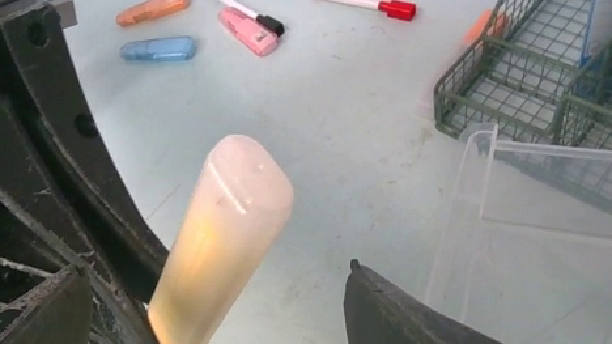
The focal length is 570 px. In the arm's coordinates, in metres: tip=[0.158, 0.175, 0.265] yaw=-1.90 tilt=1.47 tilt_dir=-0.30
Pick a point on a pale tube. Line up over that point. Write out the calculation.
Pale tube: at (239, 209)
Spot straight below the gripper: (217, 273)
Gap right in the picture ≈ 0.016 m
Gap up in the picture ≈ -0.002 m
Picture right, in the arm's axes = (cos(yaw), sin(yaw)) = (cos(-1.90), sin(-1.90)) = (-0.323, -0.946)
Picture up, in the arm's axes = (-sin(yaw), cos(yaw)) = (0.946, -0.323)
Move = gap right * picture right + gap up * picture up = 0.016 * (-0.323, -0.946) + (-0.002) * (0.946, -0.323) = (-0.007, -0.014) m
Target = tip + move = (0.158, 0.175) + (-0.007, -0.014) = (0.151, 0.161) m
Length of the move = sqrt((-0.007)^2 + (-0.014)^2) = 0.016 m
Already lined up (within 0.02 m)? 0.016 < 0.02, so yes
